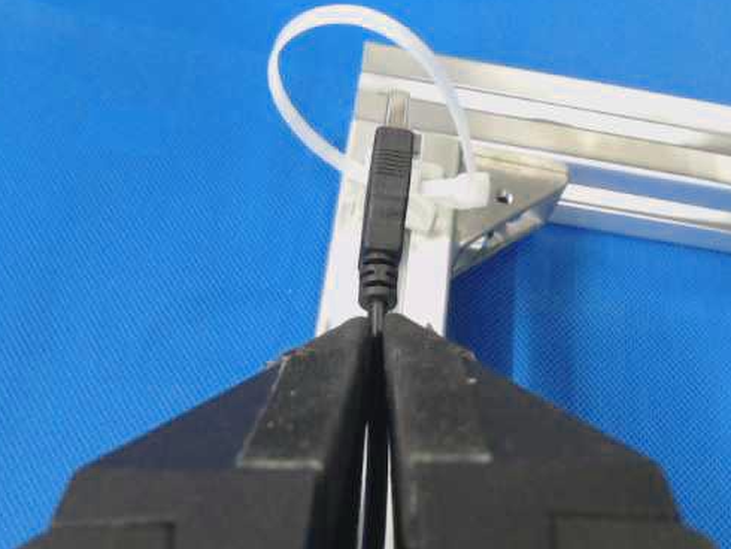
How far from the camera would you say point [646, 349] is in mm? Answer: 233
Looking at this photo, what's the depth of point [481, 455] in mm? Answer: 85
depth from camera for point [67, 254]
Use mm. Answer: 233
Depth to point [32, 169], please. Use mm. Answer: 244
Identify whichever of point [369, 124] and point [388, 11] lies farther from the camera. Answer: point [388, 11]
